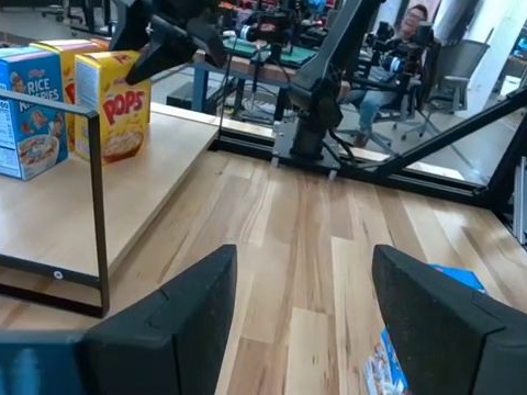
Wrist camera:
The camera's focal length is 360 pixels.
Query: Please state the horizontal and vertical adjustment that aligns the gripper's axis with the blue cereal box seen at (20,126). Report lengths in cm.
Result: left 26.5 centimetres, up 0.6 centimetres
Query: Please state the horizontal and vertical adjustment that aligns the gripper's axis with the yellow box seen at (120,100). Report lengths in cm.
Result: left 19.8 centimetres, up 2.4 centimetres
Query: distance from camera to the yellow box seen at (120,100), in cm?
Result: 41.8 centimetres
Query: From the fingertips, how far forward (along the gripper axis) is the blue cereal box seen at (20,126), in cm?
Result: 25.3 centimetres
